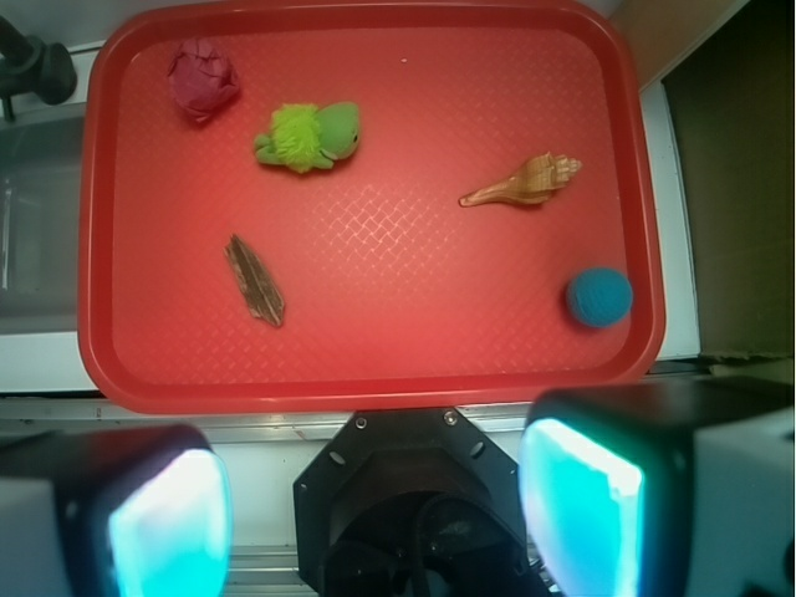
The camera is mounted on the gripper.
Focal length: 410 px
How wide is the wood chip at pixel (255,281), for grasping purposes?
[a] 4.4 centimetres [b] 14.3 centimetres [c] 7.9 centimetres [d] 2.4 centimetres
[d] 2.4 centimetres
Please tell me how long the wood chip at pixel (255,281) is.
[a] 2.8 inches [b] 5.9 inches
[a] 2.8 inches
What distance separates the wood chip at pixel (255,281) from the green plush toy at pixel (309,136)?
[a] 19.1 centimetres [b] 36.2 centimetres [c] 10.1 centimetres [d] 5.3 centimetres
[c] 10.1 centimetres
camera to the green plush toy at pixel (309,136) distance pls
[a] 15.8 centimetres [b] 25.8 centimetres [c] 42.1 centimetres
[b] 25.8 centimetres
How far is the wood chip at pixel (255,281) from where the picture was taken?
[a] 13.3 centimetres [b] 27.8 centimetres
[b] 27.8 centimetres
